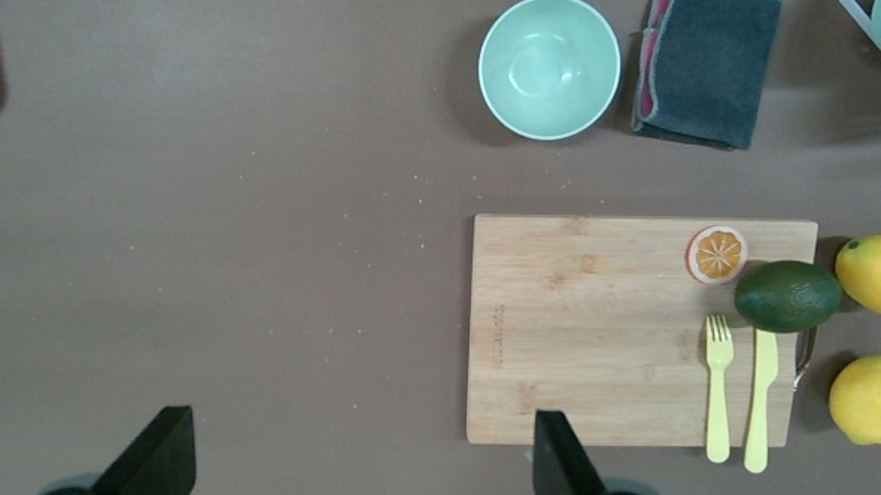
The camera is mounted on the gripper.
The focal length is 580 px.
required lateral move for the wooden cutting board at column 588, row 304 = Right
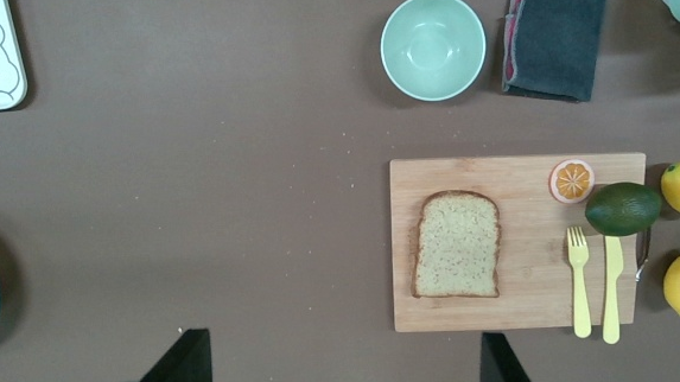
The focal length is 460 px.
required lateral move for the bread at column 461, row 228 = Right
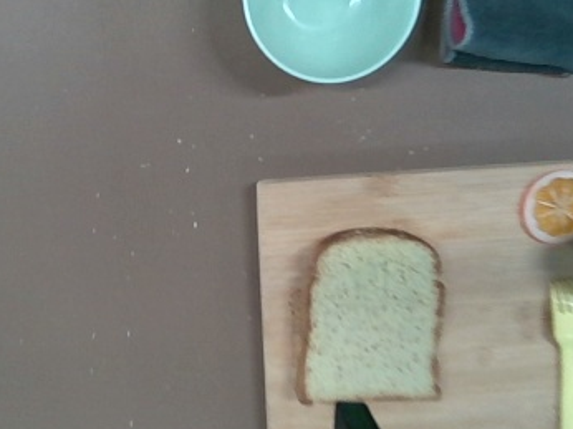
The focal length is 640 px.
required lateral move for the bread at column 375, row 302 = Right
